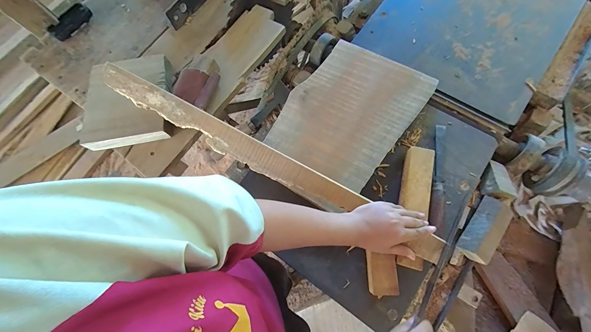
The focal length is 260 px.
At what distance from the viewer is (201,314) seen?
0.200 metres

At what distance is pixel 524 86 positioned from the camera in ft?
1.816

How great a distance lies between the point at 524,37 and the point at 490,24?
3.11 inches

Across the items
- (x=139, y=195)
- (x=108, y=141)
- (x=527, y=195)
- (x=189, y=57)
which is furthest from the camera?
(x=527, y=195)

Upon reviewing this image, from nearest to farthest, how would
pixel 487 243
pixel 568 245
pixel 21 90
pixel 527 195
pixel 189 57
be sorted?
pixel 487 243, pixel 189 57, pixel 568 245, pixel 527 195, pixel 21 90

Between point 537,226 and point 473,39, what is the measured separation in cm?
81.3

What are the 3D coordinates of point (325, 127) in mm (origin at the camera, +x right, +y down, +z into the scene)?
(64, -81, 539)

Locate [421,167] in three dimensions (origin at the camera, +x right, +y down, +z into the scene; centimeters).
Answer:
(23.9, 0.3, 48.4)

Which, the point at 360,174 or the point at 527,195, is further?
the point at 527,195

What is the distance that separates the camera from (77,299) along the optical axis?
14.0 centimetres

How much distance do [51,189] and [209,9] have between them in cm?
62.9

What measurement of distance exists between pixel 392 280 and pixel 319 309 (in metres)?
0.681

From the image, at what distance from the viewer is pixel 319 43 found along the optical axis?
63.1cm

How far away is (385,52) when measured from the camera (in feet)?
1.998

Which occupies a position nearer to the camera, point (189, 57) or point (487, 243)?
point (487, 243)

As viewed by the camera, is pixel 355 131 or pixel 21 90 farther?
pixel 21 90

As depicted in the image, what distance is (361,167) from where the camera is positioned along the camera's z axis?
50.7 cm

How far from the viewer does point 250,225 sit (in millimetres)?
272

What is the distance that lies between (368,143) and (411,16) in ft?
1.193

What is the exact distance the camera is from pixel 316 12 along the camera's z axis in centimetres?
66.4

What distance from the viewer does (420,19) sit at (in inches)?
24.48

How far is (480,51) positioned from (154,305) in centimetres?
75.3

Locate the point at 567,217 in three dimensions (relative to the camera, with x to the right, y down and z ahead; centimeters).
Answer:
(100.5, 18.9, 94.3)
